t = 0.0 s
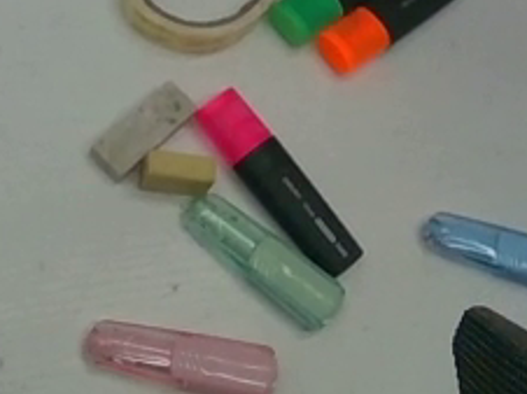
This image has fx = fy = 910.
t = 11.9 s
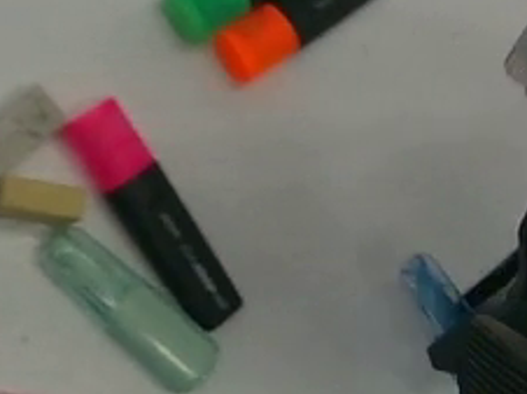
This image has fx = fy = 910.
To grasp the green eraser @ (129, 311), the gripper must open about 3cm.
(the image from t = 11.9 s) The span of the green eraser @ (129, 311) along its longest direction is 9cm.
